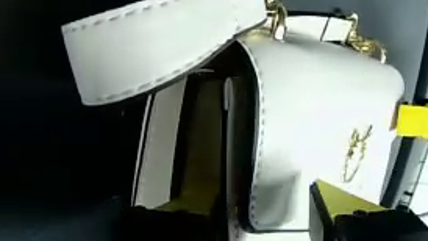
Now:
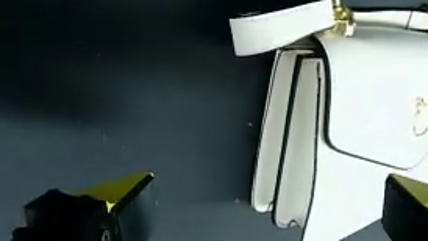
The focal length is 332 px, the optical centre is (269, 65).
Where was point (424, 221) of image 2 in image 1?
on the gripper
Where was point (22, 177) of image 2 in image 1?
out of view
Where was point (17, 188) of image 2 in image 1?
out of view
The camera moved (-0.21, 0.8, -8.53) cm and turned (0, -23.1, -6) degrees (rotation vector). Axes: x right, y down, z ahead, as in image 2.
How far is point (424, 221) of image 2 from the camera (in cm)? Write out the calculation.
In image 1: it moves with the camera, so can't triangulate
Depth by eye: about 7.6 cm
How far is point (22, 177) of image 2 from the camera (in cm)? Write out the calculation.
In image 1: out of view, so can't triangulate
Depth by eye: about 13.7 cm
